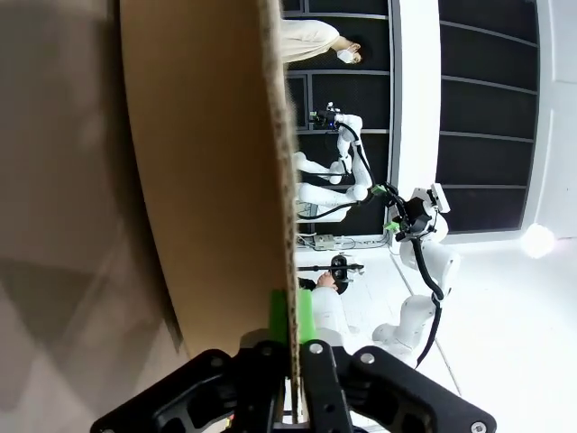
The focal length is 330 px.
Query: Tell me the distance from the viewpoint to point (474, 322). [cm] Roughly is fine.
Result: 350 cm
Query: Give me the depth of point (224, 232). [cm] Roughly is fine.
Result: 18 cm
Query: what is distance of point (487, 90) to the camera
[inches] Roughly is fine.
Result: 159 in
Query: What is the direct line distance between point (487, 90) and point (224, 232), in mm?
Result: 5294 mm
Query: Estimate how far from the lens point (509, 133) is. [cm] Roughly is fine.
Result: 433 cm
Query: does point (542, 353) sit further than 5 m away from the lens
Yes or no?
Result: no
